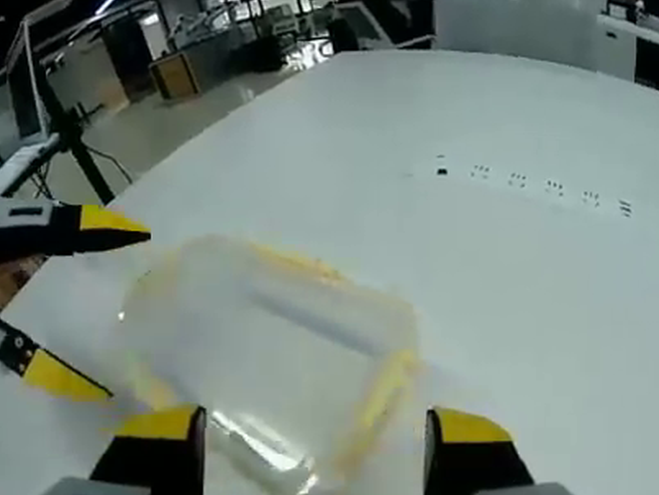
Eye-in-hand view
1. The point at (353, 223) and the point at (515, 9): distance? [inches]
31.1
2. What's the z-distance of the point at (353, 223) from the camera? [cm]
32.7
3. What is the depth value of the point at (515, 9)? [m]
0.621
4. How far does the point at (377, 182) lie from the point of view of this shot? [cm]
36.8
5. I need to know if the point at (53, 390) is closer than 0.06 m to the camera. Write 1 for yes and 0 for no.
0
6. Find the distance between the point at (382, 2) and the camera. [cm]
152.4
